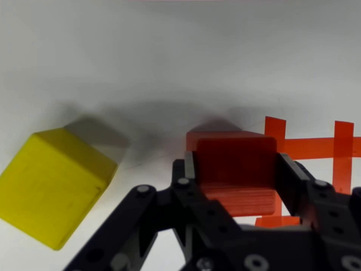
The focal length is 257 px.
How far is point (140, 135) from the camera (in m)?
0.195
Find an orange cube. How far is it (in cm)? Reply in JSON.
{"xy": [244, 203], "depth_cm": 15.9}
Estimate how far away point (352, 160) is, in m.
0.225
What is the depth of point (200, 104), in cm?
20.0
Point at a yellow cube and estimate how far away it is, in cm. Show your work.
Position in the image: (48, 188)
Edge pixels: (13, 158), (86, 213)
Apparent span = √((86 - 13)² + (213 - 158)²) = 91 px
Physical span ≈ 4.8 cm
Distance = focal length · physical span / apparent span = 257 · 4.8 / 91 = 13.6 cm
